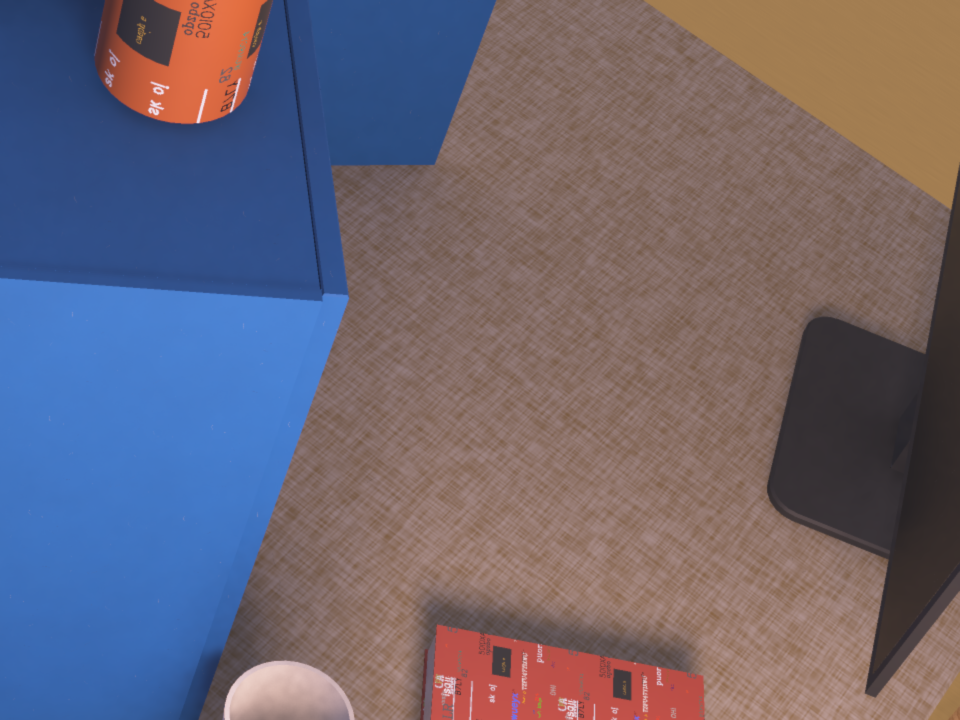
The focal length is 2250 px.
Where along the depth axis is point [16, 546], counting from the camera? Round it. 1.3 m.
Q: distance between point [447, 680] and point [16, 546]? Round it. 0.3 m.
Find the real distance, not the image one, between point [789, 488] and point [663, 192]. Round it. 0.3 m.
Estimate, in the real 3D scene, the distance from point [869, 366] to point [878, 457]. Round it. 0.1 m.
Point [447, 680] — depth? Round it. 1.5 m.
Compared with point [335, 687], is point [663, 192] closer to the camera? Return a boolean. False
